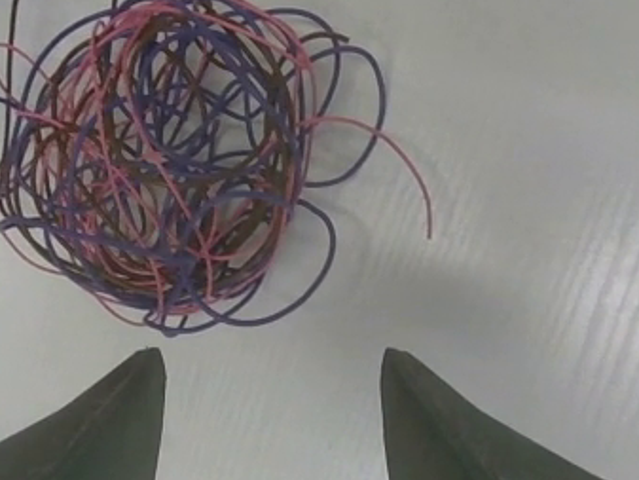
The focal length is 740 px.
What's the range from the camera to pixel (18, 386)?

29.1 cm.

How much distance separates the camera from pixel (126, 461)?

11.1 cm.

In the actual world, pixel (148, 118) is how far from pixel (126, 461)?

16.0 cm.

How far away does pixel (598, 296) sit from the point where this was shot?

24.0 cm.

Say the depth of pixel (173, 336).

27.4 cm.

Compare the depth of pixel (575, 479) and pixel (152, 150). Which is farther?

Pixel (152, 150).

For this image, determine the depth of pixel (148, 118).

24.9 cm.

